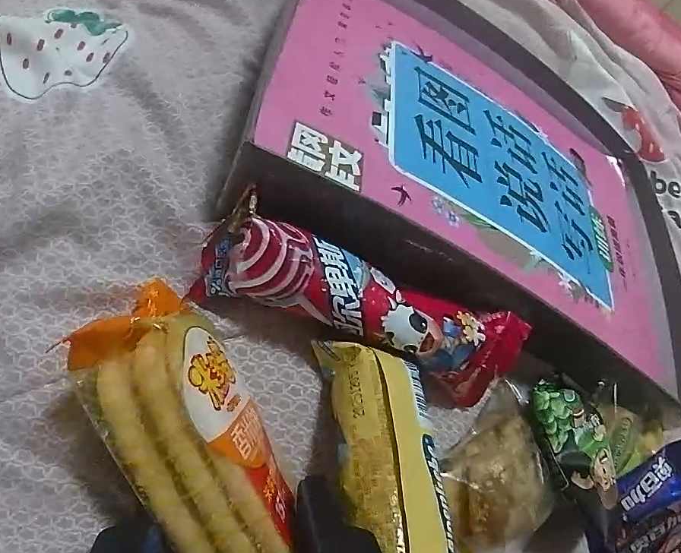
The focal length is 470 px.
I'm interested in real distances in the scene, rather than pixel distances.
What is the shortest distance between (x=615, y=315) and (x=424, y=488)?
0.21m

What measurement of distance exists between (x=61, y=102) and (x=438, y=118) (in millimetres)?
177

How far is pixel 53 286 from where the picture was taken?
0.361 feet

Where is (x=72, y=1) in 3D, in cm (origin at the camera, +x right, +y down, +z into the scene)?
(-10.9, -13.4, 16.3)

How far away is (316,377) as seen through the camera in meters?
0.14

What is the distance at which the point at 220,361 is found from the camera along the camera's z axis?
10.2 centimetres

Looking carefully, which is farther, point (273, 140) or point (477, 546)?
point (273, 140)

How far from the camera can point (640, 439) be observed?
0.648 ft

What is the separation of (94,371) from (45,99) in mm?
105

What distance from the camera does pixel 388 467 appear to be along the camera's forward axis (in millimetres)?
111

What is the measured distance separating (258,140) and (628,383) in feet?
0.64

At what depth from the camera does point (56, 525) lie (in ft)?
0.29

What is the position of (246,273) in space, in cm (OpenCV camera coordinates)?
(-2.5, -0.1, 12.6)

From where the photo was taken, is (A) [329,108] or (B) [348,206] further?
(A) [329,108]

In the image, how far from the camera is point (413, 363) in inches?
5.53

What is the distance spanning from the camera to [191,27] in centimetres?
18.3

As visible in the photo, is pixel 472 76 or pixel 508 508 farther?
pixel 472 76

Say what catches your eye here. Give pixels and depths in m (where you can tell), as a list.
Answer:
- clear-wrapped pastry (502, 465)
- blue packet (654, 510)
- yellow bar (384, 450): 0.115 m
- red-and-white candy pack (350, 305): 0.132 m
- orange-labelled biscuit pack (190, 450): 0.091 m
- pink book (456, 153): 0.227 m
